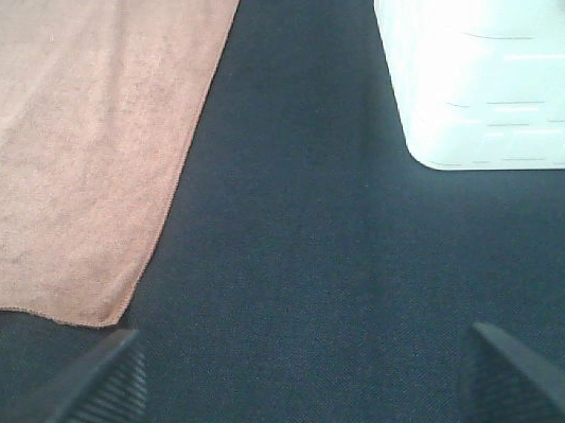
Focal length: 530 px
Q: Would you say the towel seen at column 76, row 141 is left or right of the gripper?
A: left
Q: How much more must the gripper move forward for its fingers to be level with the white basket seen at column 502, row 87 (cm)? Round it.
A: 30 cm
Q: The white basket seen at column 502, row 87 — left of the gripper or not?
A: nope
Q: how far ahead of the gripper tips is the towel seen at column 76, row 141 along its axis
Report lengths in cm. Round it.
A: 38 cm
